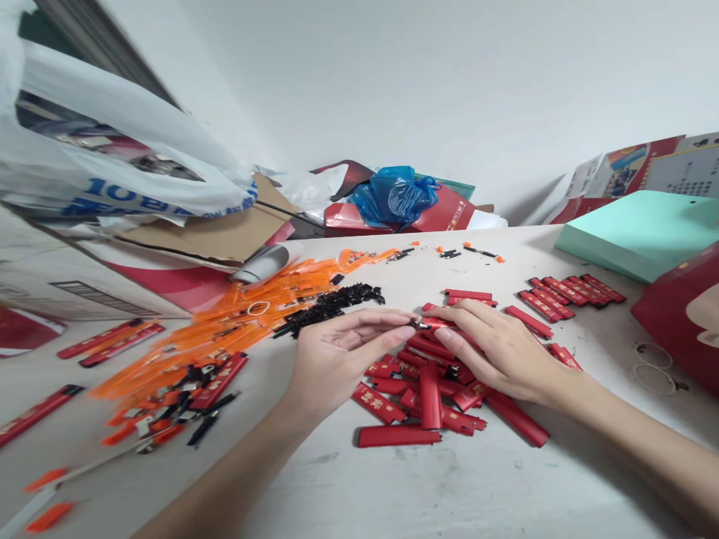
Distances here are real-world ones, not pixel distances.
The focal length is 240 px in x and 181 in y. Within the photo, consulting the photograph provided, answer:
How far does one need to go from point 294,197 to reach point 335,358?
2.327 ft

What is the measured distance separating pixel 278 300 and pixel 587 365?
462mm

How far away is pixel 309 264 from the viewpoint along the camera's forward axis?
51.0 cm

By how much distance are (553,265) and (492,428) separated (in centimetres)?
35.3

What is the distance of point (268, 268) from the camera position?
47.1cm

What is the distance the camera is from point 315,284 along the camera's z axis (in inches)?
18.21

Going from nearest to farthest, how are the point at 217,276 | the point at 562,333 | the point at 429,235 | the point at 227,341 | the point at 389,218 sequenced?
the point at 562,333 → the point at 227,341 → the point at 217,276 → the point at 429,235 → the point at 389,218

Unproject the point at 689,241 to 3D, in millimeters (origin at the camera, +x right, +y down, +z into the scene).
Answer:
(514, -61, 229)

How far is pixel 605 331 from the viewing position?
239 mm

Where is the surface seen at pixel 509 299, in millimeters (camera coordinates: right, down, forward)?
(229, 64, 323)

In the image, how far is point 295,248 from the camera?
554 millimetres

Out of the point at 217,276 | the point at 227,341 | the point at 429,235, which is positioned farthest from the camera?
the point at 429,235

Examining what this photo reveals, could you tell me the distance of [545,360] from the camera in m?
0.17

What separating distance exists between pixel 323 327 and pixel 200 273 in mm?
294

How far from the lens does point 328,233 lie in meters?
0.85

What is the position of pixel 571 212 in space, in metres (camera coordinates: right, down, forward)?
(0.788, -0.298, 0.703)

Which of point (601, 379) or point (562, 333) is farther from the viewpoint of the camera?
point (562, 333)

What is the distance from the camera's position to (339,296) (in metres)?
0.42

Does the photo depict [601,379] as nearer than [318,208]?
Yes

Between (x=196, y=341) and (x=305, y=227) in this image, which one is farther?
(x=305, y=227)

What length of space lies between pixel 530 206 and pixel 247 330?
1290 millimetres

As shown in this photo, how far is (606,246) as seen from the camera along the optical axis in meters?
0.29

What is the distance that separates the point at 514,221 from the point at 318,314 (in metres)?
1.22
